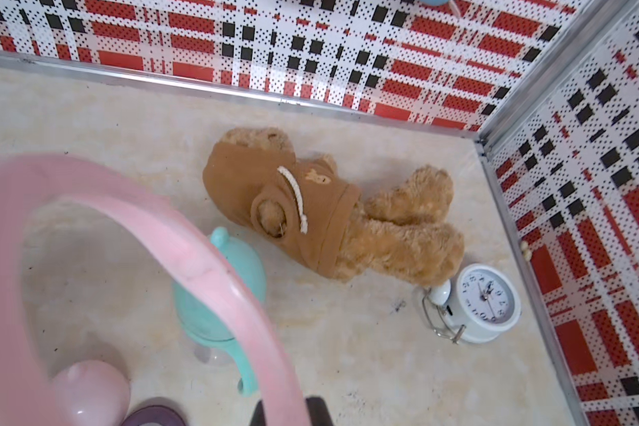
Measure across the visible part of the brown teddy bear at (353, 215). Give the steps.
True size ~ 29.9 cm
Edges: (203, 179), (463, 242)
Apparent size = sqrt((463 - 203)**2 + (242 - 179)**2) = 268 px
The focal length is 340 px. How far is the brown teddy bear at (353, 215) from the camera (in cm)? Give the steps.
Depth = focal length * true size / apparent size = 340 * 29.9 / 268 = 37.9 cm
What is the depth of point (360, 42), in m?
0.548
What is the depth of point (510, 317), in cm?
41.3
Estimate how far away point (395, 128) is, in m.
0.603
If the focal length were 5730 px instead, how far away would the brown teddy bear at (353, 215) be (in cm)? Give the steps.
Depth = focal length * true size / apparent size = 5730 * 29.9 / 268 = 639.3 cm
